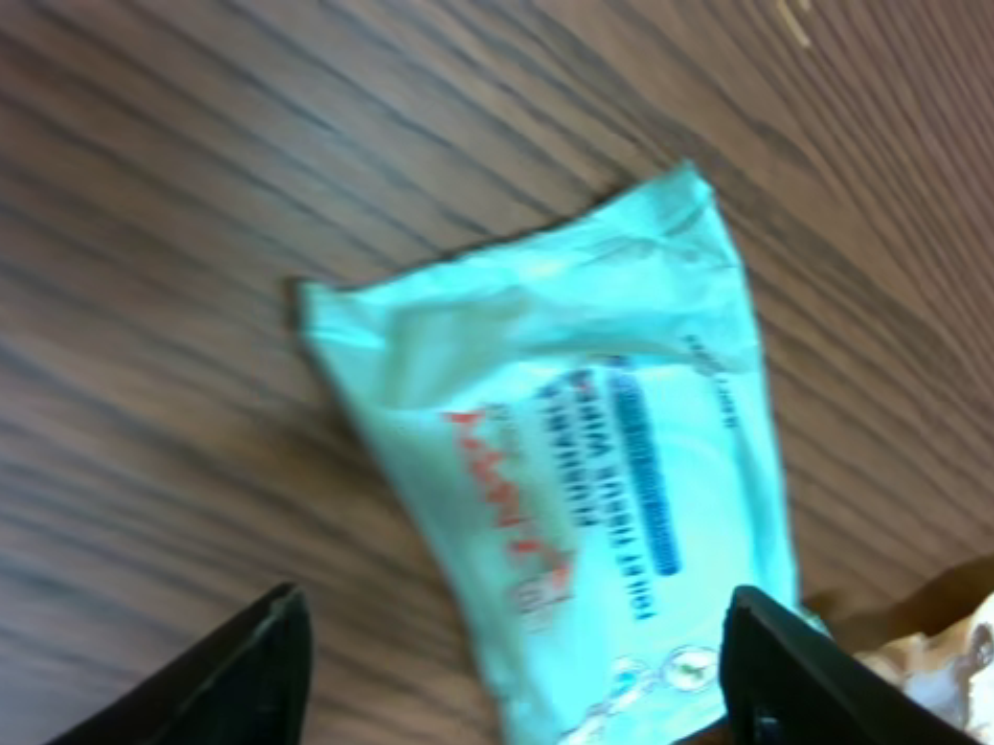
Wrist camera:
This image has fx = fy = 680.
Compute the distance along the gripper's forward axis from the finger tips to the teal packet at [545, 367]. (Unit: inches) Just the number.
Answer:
1.7
